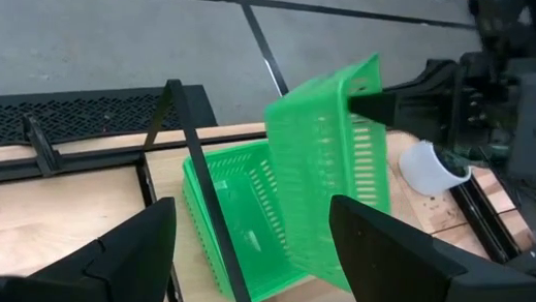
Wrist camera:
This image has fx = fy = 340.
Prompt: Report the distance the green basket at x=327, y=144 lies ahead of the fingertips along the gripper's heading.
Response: 0.130 m

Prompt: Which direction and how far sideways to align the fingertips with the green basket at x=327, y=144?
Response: right: 0.065 m

